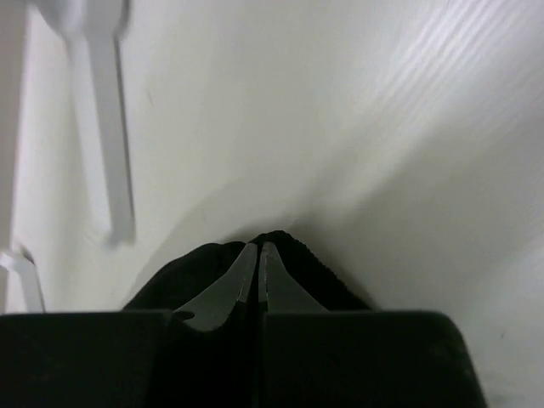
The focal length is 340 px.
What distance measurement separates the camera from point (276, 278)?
0.327ft

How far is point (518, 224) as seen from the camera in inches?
5.70

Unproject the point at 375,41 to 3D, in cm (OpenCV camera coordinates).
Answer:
(4.6, -7.5, 15.1)

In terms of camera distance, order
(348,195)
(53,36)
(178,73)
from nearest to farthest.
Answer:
(348,195)
(178,73)
(53,36)

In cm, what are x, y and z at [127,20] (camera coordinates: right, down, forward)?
(-9.4, -11.9, 21.4)

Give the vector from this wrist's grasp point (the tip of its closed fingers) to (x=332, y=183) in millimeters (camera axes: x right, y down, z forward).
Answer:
(37, -32, 34)

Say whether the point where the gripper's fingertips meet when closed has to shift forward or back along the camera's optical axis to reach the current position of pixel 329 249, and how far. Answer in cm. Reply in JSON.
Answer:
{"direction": "forward", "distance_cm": 4.8}

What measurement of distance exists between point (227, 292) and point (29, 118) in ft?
1.115

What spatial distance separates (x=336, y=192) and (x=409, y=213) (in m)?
0.039

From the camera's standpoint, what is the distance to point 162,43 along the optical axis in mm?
212

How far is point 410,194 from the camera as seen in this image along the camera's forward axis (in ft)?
0.538

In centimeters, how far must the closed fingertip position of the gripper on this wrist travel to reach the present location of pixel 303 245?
5.6

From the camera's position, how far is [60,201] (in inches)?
13.36

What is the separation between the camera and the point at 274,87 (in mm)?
183

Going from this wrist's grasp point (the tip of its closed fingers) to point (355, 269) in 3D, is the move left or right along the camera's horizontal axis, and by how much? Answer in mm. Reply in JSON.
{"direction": "right", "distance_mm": 52}

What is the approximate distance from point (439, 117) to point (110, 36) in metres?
0.200

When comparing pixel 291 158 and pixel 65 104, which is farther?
pixel 65 104

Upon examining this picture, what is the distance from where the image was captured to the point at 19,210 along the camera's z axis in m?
0.395

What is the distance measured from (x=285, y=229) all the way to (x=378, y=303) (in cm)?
6.9

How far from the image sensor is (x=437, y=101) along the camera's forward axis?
0.478 ft

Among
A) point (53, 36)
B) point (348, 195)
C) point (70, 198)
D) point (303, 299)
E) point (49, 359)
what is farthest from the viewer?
point (70, 198)

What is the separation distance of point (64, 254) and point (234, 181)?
0.889 ft

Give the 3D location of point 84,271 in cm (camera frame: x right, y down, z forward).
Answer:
(-20.5, 7.1, 36.1)

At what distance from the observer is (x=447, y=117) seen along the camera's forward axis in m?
0.146

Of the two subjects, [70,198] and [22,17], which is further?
[70,198]

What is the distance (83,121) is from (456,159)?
0.802ft

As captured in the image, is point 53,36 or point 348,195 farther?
point 53,36
